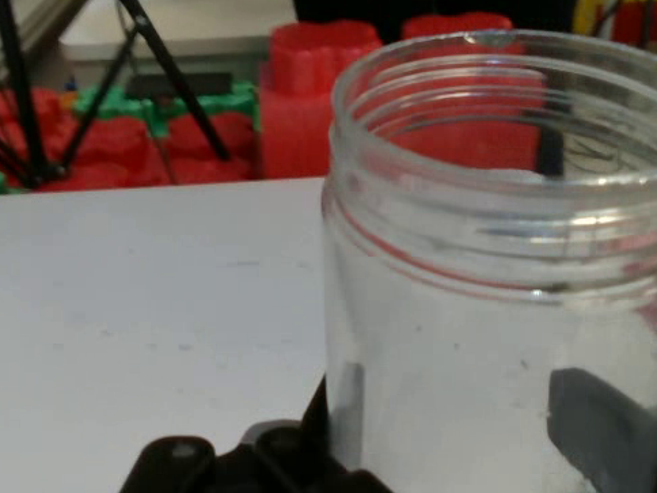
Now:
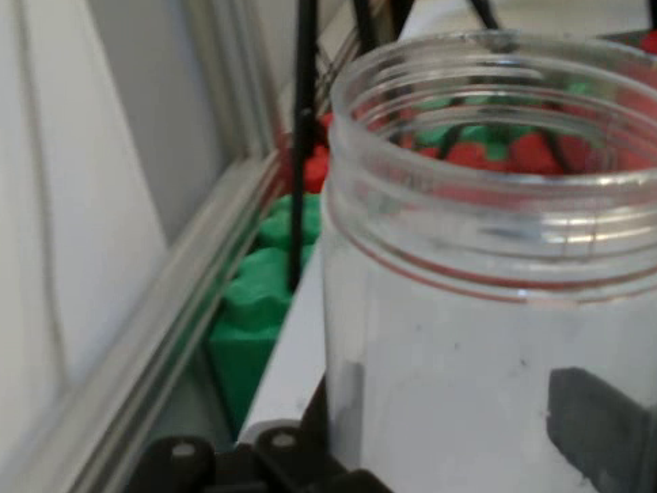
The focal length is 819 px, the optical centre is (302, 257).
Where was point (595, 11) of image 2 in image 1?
[263, 12]
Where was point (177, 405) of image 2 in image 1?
out of view
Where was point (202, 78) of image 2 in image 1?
out of view
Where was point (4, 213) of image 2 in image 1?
out of view
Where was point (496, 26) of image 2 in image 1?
[136, 5]
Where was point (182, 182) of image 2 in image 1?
out of view
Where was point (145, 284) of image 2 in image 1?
out of view
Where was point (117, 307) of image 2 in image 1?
out of view
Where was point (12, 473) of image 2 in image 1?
out of view
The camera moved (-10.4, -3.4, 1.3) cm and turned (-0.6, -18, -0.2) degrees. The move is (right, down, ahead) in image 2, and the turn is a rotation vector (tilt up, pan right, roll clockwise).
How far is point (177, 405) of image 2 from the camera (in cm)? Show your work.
In image 1: out of view, so can't triangulate
Depth ≈ 95.1 cm
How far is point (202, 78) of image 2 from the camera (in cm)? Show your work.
In image 1: out of view, so can't triangulate
Depth ≈ 109.2 cm
